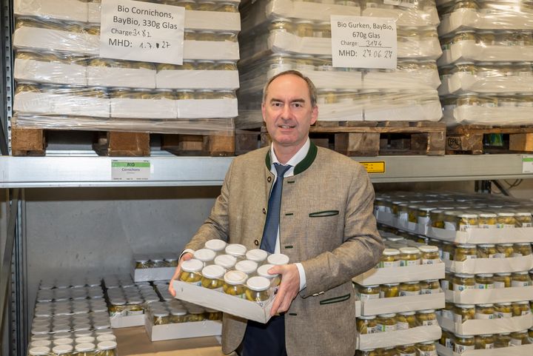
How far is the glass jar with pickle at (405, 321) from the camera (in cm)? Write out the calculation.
Edge pixels: (396, 321), (417, 321)
Physical span ≈ 13.9 cm
Span in pixels = 417 - 396 = 21 px
Focal length ≈ 590 px
Distance from the camera = focal length * physical span / span in pixels = 590 * 13.9 / 21 = 390.5 cm
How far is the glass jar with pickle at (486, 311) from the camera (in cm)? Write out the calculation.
Edge pixels: (475, 311), (494, 311)
Physical span ≈ 13.2 cm
Span in pixels = 494 - 475 = 19 px
Distance from the camera = focal length * physical span / span in pixels = 590 * 13.2 / 19 = 409.9 cm
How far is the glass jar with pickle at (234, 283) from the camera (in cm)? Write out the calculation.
Edge pixels: (235, 270), (235, 295)
Physical span ≈ 11.0 cm
Span in pixels = 295 - 270 = 25 px
Distance from the camera = focal length * physical span / span in pixels = 590 * 11.0 / 25 = 259.6 cm
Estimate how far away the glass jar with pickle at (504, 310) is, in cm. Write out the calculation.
Edge pixels: (494, 310), (512, 310)
Physical span ≈ 12.1 cm
Span in pixels = 512 - 494 = 18 px
Distance from the camera = focal length * physical span / span in pixels = 590 * 12.1 / 18 = 396.6 cm
